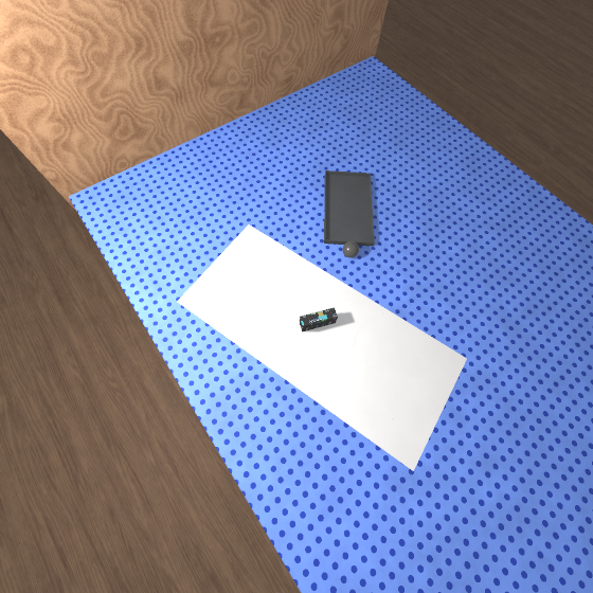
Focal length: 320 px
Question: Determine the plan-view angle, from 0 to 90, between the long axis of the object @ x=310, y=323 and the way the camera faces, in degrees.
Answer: 70

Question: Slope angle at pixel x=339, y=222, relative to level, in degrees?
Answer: 0

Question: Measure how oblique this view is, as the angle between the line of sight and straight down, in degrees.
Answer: 24

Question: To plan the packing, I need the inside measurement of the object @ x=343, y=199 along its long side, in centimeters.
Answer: 22

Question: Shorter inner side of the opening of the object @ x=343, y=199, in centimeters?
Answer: 12

